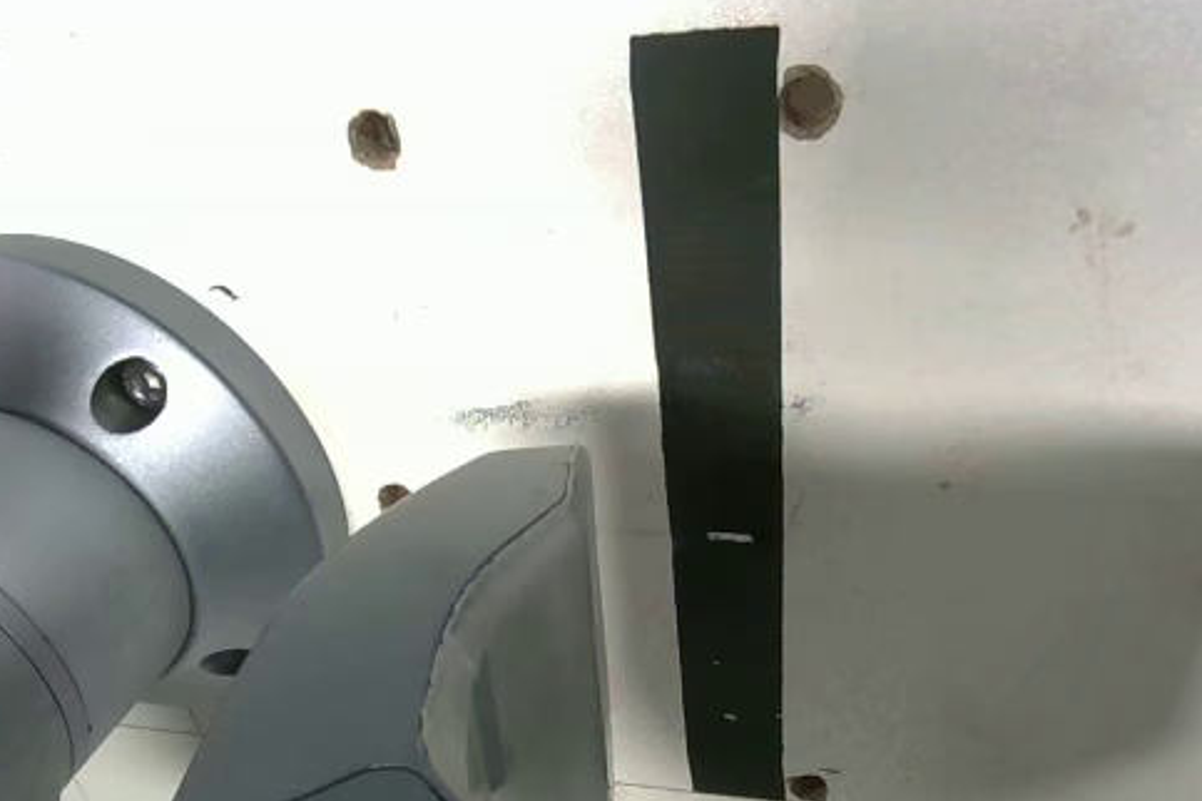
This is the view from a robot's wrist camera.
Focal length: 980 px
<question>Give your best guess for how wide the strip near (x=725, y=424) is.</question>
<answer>Roughly 1.9 cm.</answer>
